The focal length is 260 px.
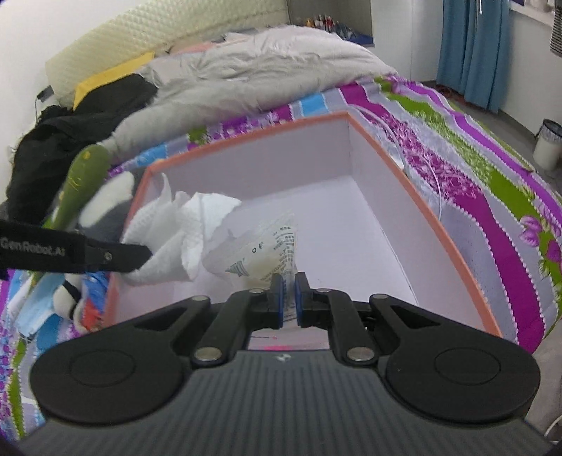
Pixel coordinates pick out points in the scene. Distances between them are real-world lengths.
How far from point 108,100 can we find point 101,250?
85.8cm

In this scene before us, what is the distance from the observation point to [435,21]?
1.317 meters

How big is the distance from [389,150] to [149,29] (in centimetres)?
174.3

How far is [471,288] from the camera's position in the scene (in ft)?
0.492

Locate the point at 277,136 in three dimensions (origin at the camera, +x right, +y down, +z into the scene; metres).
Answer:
(-0.011, -0.112, 0.352)

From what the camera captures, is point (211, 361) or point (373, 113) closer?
point (211, 361)

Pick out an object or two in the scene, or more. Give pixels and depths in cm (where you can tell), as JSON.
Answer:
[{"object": "clear plastic packet", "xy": [260, 253]}, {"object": "cloth", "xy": [169, 239]}, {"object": "grey duvet", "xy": [263, 67], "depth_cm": 70.8}]

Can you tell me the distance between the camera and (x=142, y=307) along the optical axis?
0.244 m

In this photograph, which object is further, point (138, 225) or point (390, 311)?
point (138, 225)

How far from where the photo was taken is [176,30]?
1.290 meters

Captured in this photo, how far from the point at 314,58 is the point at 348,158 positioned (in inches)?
21.97

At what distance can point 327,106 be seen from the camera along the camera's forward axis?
57.8 cm

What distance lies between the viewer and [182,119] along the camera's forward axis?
1.776ft

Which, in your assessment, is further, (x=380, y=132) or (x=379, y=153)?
(x=380, y=132)

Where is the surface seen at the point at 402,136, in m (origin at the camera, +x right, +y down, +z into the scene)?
(0.231, -0.159, 0.463)

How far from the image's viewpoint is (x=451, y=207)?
0.326 m

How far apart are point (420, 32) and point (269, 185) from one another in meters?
1.930

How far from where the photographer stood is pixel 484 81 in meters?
1.308
